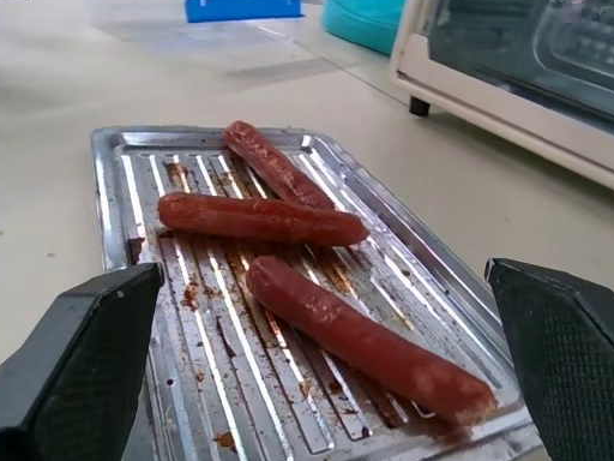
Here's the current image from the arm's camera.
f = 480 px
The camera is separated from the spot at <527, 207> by 291 millimeters.
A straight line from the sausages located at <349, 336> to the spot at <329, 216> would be 70 millimeters long.
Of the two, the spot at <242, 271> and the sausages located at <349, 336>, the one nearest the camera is the sausages located at <349, 336>.
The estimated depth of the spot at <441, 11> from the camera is 371 millimeters.
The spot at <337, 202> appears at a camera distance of 250 millimeters.
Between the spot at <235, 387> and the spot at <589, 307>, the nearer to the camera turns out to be the spot at <589, 307>.
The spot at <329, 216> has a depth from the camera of 211 millimeters.
